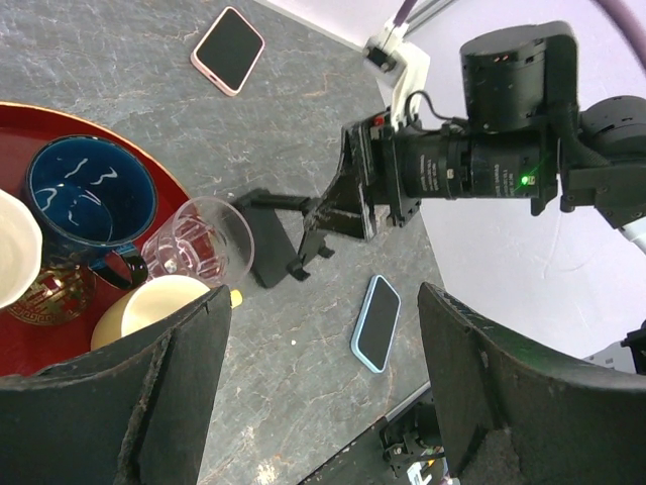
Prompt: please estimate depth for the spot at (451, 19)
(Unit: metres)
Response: Approximately 0.86 metres

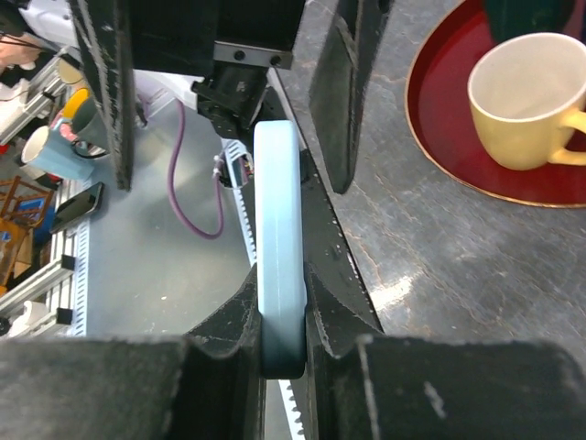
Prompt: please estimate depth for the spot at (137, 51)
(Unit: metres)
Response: Approximately 0.17 metres

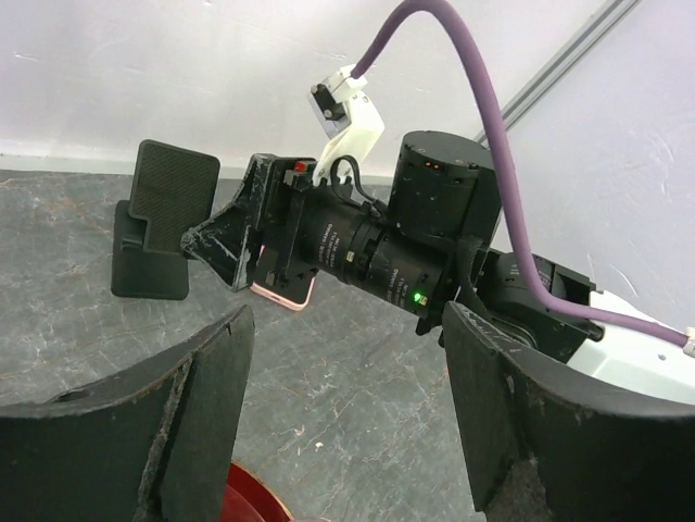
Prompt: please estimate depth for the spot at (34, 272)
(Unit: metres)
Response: Approximately 0.37 metres

